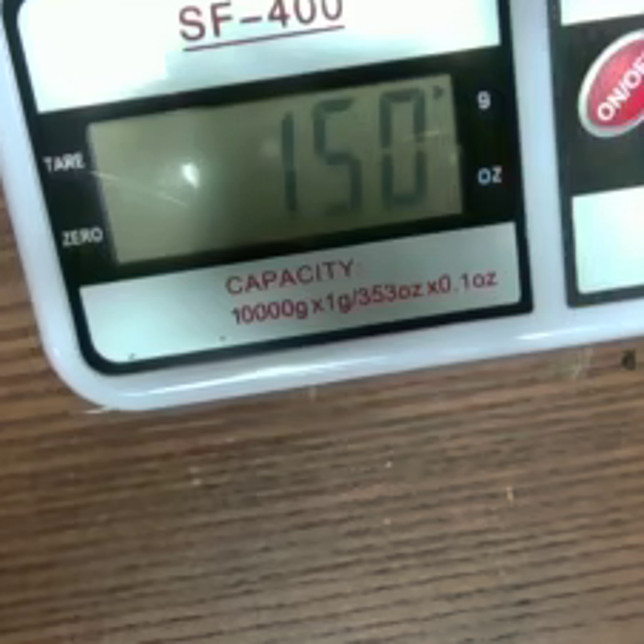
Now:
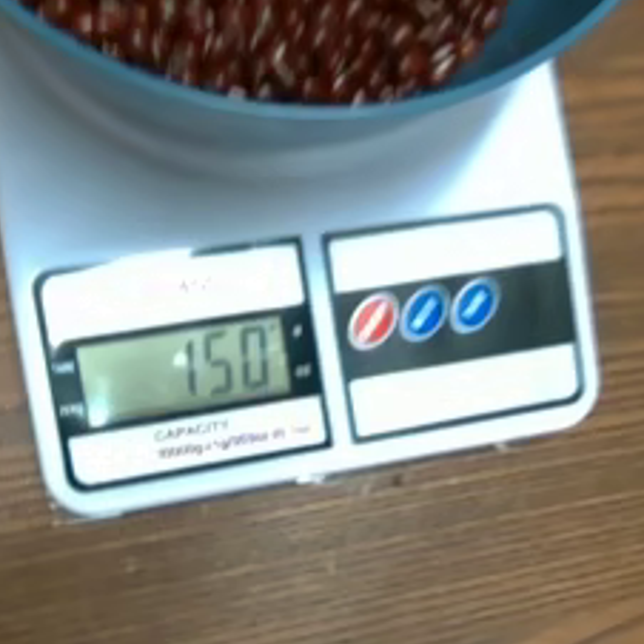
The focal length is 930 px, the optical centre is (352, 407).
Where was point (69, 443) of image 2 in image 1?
[82, 293]
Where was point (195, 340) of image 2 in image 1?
[297, 115]
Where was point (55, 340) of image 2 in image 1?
[48, 109]
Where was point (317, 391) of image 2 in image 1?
[512, 214]
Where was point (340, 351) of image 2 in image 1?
[560, 140]
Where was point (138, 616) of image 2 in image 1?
[207, 553]
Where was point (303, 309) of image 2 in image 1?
[498, 57]
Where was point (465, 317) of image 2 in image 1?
out of view
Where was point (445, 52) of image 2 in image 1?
out of view
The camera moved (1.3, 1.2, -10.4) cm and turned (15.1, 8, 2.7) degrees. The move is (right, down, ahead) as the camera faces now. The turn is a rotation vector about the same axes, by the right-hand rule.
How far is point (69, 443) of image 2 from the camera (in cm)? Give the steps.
Match in image 1: (82, 293)
Lens distortion: small
With the camera's turn undone = (82, 293) rotated by (-15.1, -8, -2.7) degrees = (-67, 557)
Parallax in x = -67 - 69 = -136 px
Pixels from centre = -67 - 352 = -419 px
Depth = (focal length * move right - pixels from centre * move ahead) / parallax = (930 * 1.3 - (-419) * (-10.4)) / (-136) = (1209 - 4357.6) / (-136) = -3148.6 / (-136) = 23.2 cm
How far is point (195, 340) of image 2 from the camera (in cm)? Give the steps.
Match in image 1: (297, 115)
Lens distortion: small
With the camera's turn undone = (297, 115) rotated by (-15.1, -8, -2.7) degrees = (162, 372)
Parallax in x = 162 - 195 = -33 px
Pixels from centre = 162 - 352 = -190 px
Depth = (focal length * move right - pixels from centre * move ahead) / parallax = (930 * 1.3 - (-190) * (-10.4)) / (-33) = (1209 - 1976) / (-33) = -767 / (-33) = 23.2 cm
